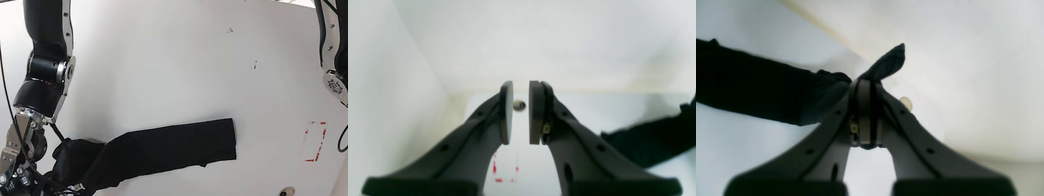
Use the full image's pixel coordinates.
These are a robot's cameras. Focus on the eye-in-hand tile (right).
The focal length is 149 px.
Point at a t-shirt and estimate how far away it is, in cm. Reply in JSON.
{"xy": [764, 84], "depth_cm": 39.9}
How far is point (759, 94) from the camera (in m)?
0.389
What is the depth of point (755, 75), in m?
0.396
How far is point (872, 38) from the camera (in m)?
0.566
